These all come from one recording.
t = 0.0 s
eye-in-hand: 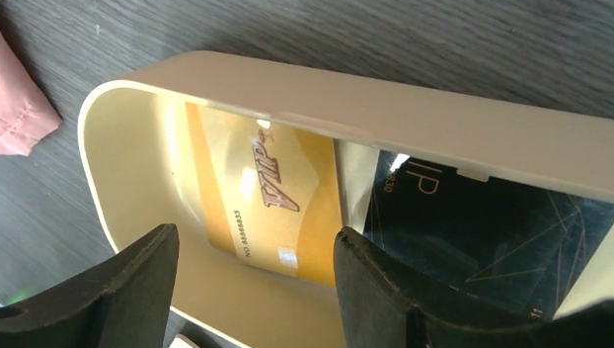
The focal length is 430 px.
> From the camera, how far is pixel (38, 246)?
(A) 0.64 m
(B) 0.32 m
(B) 0.32 m
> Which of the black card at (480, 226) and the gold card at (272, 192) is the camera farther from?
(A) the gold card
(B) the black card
(A) the gold card
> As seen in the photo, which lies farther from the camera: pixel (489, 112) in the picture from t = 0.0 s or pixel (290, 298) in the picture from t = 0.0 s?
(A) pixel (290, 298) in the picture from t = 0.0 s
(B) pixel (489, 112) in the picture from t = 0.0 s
(A) pixel (290, 298) in the picture from t = 0.0 s
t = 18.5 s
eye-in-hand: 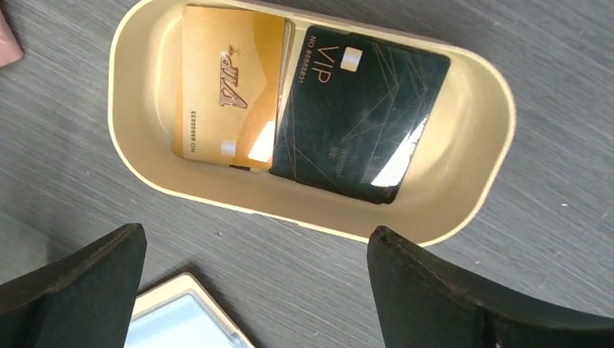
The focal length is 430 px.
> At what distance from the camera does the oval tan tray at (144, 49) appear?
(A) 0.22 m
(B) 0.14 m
(A) 0.22 m
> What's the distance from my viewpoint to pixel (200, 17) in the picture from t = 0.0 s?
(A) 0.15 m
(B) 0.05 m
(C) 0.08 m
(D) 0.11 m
(A) 0.15 m
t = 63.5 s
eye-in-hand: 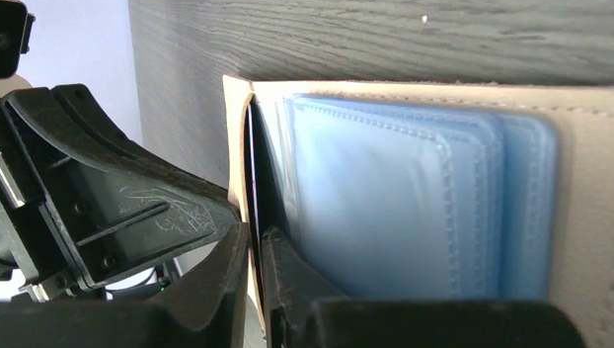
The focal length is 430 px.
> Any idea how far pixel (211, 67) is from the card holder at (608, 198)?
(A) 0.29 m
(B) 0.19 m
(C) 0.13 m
(B) 0.19 m
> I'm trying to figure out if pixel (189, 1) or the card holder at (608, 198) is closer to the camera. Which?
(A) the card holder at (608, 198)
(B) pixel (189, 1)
(A) the card holder at (608, 198)
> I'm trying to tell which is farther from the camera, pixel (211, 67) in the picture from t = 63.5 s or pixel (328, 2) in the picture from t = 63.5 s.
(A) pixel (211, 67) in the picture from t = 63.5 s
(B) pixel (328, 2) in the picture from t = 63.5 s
(A) pixel (211, 67) in the picture from t = 63.5 s
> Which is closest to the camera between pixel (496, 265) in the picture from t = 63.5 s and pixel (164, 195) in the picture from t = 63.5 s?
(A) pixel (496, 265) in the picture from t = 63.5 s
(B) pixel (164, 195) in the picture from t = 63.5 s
(A) pixel (496, 265) in the picture from t = 63.5 s
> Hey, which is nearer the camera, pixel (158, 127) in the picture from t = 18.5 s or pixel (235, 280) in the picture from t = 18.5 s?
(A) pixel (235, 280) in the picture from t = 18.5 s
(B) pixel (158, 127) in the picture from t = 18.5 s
(B) pixel (158, 127) in the picture from t = 18.5 s
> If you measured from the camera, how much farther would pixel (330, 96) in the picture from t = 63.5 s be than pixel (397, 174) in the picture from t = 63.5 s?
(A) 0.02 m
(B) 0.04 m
(A) 0.02 m
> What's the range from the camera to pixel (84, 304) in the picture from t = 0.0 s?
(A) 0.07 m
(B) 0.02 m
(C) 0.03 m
(A) 0.07 m
